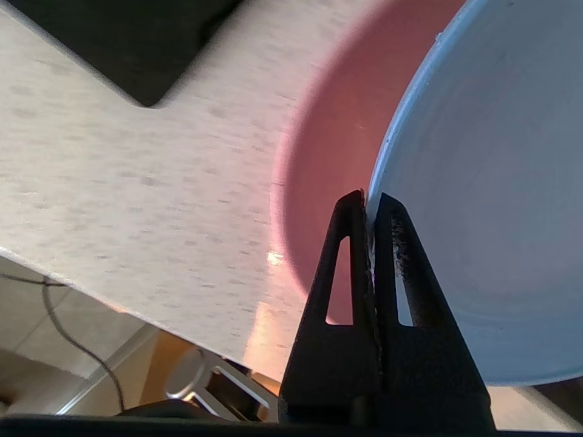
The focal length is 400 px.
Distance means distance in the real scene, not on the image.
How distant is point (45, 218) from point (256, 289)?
10.3cm

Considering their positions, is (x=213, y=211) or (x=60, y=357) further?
(x=60, y=357)

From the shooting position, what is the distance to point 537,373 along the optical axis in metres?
0.177

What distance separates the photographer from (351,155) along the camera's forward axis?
6.87 inches

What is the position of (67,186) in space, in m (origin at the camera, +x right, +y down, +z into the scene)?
(-0.093, -0.014, 0.174)

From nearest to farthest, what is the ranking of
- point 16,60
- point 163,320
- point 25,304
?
1. point 16,60
2. point 163,320
3. point 25,304

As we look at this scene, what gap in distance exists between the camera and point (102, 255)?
195 mm

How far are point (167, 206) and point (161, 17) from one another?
3.06 inches

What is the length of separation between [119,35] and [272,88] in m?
0.055

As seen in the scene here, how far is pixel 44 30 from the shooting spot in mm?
137

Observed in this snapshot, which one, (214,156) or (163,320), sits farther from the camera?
(163,320)

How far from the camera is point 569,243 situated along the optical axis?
6.73 inches

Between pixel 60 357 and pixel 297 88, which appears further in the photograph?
pixel 60 357

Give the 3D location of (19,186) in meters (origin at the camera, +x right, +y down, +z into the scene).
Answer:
(-0.112, -0.013, 0.172)

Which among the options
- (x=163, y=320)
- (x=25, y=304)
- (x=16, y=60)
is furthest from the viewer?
(x=25, y=304)

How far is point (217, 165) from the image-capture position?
17.3 centimetres

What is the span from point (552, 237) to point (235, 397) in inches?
30.22

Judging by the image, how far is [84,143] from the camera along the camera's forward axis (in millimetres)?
163

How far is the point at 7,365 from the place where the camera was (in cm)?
140.6

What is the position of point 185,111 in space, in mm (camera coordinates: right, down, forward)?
(-41, -42, 159)

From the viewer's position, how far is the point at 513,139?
0.463 ft

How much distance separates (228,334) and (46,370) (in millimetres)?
1538

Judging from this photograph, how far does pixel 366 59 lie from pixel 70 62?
10.7 centimetres
